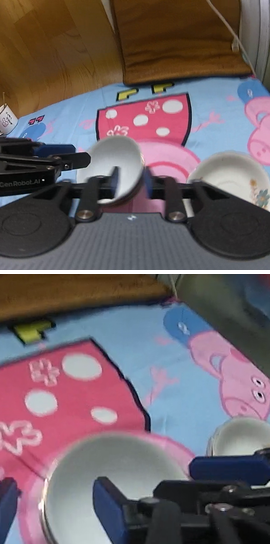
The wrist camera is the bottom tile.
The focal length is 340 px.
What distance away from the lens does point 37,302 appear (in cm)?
37.1

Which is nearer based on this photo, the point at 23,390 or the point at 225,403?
the point at 23,390

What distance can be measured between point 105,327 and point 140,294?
0.329 feet

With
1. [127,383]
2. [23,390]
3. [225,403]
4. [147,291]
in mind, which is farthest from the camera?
[147,291]

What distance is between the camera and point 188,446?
311 mm

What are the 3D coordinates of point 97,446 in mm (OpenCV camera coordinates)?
(-23, 24, 208)

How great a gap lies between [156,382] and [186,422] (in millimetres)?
56

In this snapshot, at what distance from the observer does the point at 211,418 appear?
350 millimetres

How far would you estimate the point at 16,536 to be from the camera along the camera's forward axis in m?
0.202

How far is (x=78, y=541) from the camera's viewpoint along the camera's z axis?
0.581ft

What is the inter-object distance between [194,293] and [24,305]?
0.393m

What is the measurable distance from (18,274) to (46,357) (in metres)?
0.157

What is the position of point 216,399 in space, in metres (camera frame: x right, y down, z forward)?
(0.094, -0.010, 0.374)

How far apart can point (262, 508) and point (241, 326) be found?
543 millimetres

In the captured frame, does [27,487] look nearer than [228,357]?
Yes

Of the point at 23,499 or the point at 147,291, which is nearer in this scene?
the point at 23,499

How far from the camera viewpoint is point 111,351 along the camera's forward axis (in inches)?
14.63

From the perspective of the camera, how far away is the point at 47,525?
169mm

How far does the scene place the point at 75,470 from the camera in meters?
0.199

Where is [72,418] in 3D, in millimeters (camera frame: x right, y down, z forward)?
(-54, 8, 287)

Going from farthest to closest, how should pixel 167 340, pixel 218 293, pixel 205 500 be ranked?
pixel 218 293 → pixel 167 340 → pixel 205 500

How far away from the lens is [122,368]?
0.357 m

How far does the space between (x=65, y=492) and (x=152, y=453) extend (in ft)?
0.200
